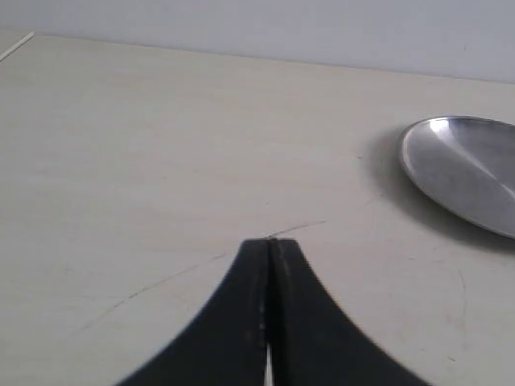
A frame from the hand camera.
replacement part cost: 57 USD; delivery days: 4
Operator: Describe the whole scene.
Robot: A pale, worn-looking tabletop with a few dark scuff marks fills most of the view. A shiny round object sits at the right edge, partly cut off. The dark gripper reaches in from the bottom centre.
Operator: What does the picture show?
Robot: A mostly empty light-coloured table with a round, shiny grey dish at the right and a dark gripper at the bottom.
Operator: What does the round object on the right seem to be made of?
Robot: Shiny metal
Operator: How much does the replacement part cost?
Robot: 57 USD
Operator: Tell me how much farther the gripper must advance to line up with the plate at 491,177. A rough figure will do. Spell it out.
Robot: thirty-three centimetres
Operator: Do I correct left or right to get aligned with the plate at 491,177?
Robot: right
